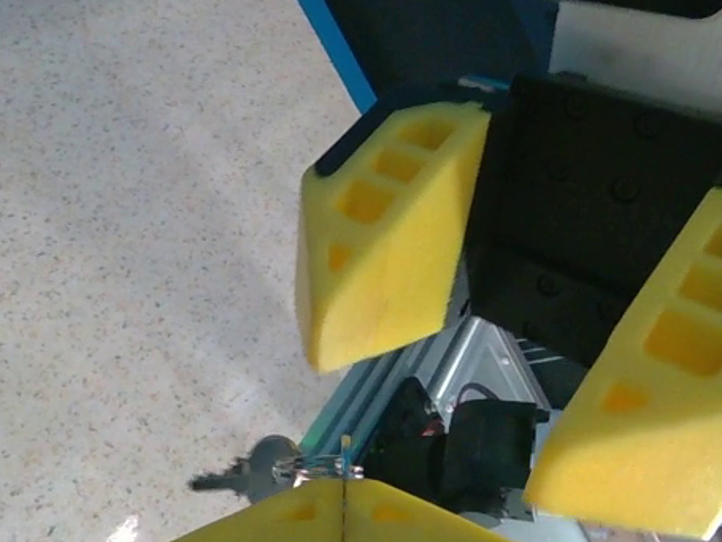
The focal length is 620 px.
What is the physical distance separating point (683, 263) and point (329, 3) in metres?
0.651

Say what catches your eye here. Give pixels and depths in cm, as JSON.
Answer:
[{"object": "key", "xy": [243, 469], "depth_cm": 42.6}]

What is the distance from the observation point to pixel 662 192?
0.137 m

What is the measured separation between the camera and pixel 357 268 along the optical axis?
0.364 ft

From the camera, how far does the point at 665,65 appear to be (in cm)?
13.7

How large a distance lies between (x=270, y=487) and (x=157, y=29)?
35.3cm

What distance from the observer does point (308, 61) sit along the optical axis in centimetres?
60.8

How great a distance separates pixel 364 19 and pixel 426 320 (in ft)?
1.943

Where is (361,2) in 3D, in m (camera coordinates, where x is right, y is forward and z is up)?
(-0.001, 0.663, 0.286)

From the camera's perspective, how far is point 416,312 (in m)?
0.142

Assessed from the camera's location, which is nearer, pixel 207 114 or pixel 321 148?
pixel 207 114

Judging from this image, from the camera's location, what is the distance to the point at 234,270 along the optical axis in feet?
1.530

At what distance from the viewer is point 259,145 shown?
0.522 meters

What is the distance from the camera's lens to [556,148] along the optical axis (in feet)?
0.482

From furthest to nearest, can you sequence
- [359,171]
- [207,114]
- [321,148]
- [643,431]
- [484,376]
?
[484,376], [321,148], [207,114], [359,171], [643,431]

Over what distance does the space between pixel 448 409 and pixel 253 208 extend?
301 millimetres

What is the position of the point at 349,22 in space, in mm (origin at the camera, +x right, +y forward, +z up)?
(-13, 679, 271)

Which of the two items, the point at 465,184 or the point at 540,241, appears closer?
the point at 465,184
